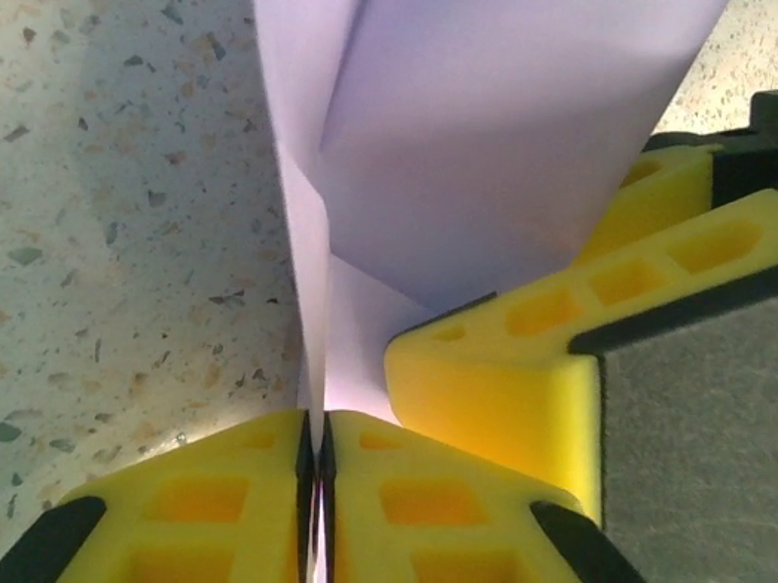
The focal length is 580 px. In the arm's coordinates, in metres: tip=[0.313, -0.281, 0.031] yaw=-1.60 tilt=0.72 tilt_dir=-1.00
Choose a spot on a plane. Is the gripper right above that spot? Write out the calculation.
Plane: pixel (473, 92)
Spot straight below the gripper: (256, 398)
Offset right in the image: about 0.034 m
Offset up in the image: about 0.057 m
Image right, in the arm's axes = (cos(yaw), sin(yaw)) = (cos(-1.60), sin(-1.60)) = (-0.029, -1.000)
Image up, in the arm's axes = (-sin(yaw), cos(yaw)) = (1.000, -0.029)
Move = offset right * image right + offset up * image up = 0.034 * (-0.029, -1.000) + 0.057 * (1.000, -0.029) = (0.056, -0.036) m
Target = tip + move = (0.313, -0.281) + (0.056, -0.036) = (0.369, -0.317) m
Distance to move = sqrt(0.056^2 + (-0.036)^2) = 0.067 m
Lined up (within 0.02 m)? 0.067 >= 0.02, so no
